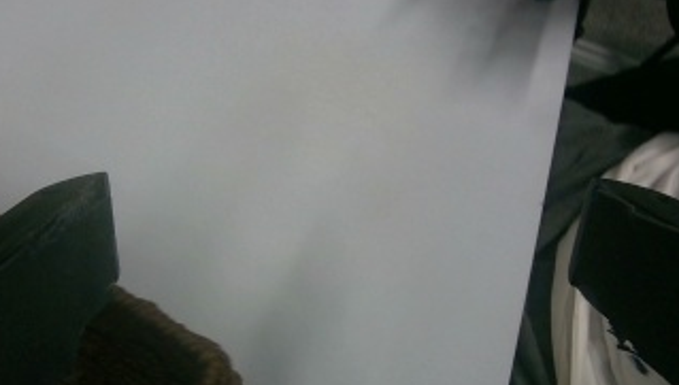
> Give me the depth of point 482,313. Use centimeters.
From the viewpoint of this photo, point 482,313 is 29.0 centimeters away.
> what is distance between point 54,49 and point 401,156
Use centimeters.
The Euclidean distance from point 54,49 to point 401,156 measures 28.0 centimeters.
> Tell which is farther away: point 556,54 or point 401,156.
Depth comparison of point 556,54 and point 401,156: the farther is point 556,54.
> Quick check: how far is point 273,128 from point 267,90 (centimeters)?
The actual distance between point 273,128 and point 267,90 is close to 3.7 centimeters.
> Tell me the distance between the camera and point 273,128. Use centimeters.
The camera's distance to point 273,128 comes out to 33.2 centimeters.
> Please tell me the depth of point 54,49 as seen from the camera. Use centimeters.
The estimated depth of point 54,49 from the camera is 33.8 centimeters.
